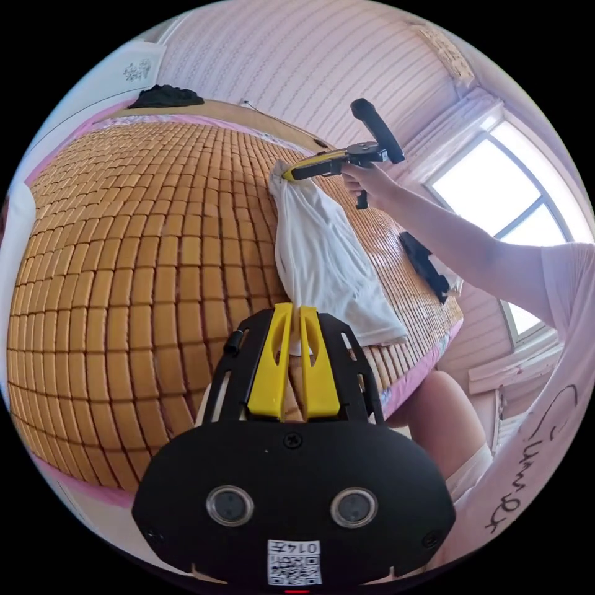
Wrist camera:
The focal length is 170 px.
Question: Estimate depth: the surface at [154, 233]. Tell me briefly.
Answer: The z-distance from the camera to the surface at [154, 233] is 14.9 cm.

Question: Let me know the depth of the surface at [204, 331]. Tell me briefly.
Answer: Relative to the camera, the surface at [204, 331] sits at a depth of 14.5 cm.

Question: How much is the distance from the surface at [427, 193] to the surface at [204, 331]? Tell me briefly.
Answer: Measured point to point, the surface at [427, 193] and the surface at [204, 331] are 240.1 cm apart.

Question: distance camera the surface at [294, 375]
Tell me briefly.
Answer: Relative to the camera, the surface at [294, 375] sits at a depth of 16.9 cm.

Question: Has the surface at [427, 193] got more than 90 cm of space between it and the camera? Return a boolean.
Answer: True

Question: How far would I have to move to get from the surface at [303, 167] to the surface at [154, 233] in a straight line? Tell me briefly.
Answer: Straight-line distance, the surface at [303, 167] to the surface at [154, 233]: 26.1 cm.

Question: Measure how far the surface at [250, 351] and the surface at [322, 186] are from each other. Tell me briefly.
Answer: Between the surface at [250, 351] and the surface at [322, 186], the distance is 56.0 cm.

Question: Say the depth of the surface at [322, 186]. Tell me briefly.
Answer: In camera coordinates, the surface at [322, 186] has a depth of 47.2 cm.

